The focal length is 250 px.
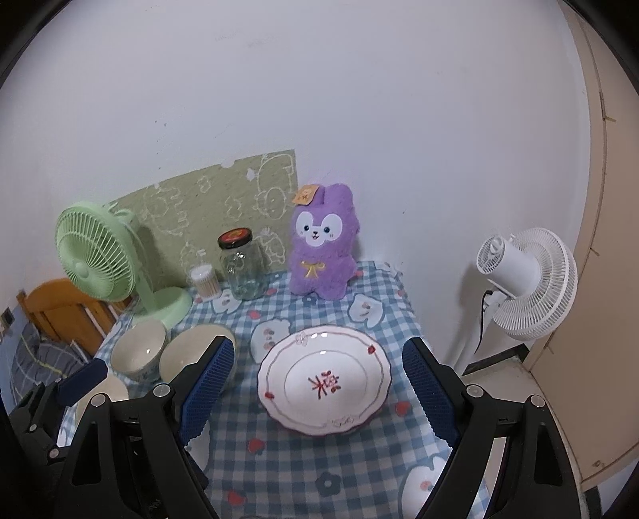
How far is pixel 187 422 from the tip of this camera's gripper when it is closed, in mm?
82

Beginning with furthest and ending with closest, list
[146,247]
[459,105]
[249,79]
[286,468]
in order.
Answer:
[146,247], [459,105], [249,79], [286,468]

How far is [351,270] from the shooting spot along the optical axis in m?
0.464

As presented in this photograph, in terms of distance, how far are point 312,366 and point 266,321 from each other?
14.4cm

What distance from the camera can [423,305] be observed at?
684mm

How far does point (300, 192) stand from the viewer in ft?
1.550

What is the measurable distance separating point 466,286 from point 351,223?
47.3cm

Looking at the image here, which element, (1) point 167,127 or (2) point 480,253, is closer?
(1) point 167,127

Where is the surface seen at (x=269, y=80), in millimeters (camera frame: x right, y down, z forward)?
(-93, -378, 361)

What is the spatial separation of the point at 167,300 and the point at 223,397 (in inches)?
12.62

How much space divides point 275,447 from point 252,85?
598mm

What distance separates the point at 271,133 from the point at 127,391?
509mm

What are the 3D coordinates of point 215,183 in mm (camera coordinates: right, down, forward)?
(-216, -194, 465)

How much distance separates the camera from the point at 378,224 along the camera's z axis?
54.4cm

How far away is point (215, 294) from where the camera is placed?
52.8cm

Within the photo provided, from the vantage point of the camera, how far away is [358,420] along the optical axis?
24.1cm

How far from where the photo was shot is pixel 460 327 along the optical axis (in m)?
0.760

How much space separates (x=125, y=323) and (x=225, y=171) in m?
0.451

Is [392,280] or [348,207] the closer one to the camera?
[348,207]

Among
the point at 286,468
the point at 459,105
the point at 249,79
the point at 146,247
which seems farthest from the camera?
the point at 146,247

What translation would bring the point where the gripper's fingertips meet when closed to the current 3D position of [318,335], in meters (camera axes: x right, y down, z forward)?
(0.001, 0.058, 0.240)

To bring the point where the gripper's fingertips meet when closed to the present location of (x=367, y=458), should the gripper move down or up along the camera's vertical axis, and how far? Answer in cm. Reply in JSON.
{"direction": "down", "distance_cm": 17.4}

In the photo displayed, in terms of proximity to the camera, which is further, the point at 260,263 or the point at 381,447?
the point at 260,263

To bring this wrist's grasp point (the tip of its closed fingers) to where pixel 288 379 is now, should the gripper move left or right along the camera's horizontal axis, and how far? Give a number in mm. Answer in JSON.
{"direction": "left", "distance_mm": 43}

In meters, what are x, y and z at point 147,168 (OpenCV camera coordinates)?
(-0.385, -0.239, 0.420)

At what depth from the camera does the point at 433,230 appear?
21.99 inches

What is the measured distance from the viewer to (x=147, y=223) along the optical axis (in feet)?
1.604
